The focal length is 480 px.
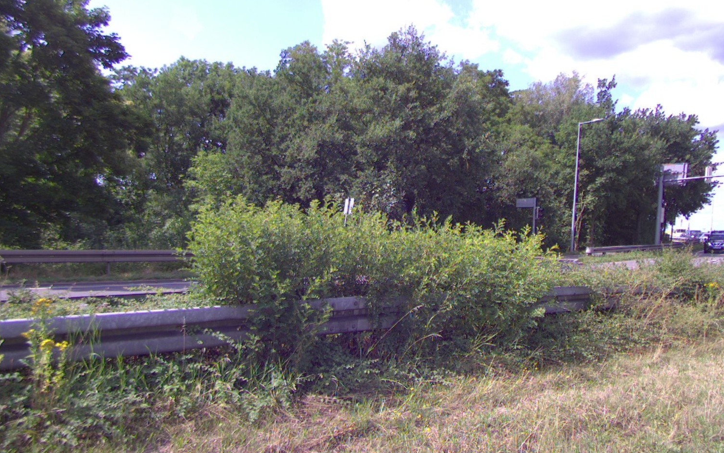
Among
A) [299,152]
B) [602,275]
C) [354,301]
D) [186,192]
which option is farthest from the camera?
[186,192]

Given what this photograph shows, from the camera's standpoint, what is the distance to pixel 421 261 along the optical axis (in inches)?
179

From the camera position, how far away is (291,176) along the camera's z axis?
81.3 ft

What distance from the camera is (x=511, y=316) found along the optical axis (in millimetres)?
5076

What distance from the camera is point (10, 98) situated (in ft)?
40.4

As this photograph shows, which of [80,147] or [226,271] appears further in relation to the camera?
[80,147]

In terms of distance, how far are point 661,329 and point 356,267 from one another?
4321mm

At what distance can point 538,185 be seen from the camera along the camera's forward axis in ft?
95.3

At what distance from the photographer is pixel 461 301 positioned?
4.57 metres

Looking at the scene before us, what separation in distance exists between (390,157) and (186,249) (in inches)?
744

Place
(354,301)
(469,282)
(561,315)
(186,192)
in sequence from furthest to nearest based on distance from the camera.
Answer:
(186,192)
(561,315)
(469,282)
(354,301)

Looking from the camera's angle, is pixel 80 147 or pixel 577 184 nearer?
pixel 80 147

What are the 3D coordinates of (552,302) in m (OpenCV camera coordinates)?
(2.12, 0.82, 5.37)

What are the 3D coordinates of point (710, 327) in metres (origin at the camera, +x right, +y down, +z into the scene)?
(4.49, 1.25, 6.22)

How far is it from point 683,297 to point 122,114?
14896mm

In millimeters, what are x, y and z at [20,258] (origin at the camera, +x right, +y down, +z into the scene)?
(-8544, 769, 11689)

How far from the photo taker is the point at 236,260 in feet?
11.8

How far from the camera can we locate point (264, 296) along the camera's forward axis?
11.6 ft

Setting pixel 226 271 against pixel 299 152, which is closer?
pixel 226 271

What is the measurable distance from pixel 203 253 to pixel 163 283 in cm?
62

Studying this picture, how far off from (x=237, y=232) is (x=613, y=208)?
45.9m

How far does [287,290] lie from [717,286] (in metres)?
6.55

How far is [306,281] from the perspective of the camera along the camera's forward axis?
11.9 feet
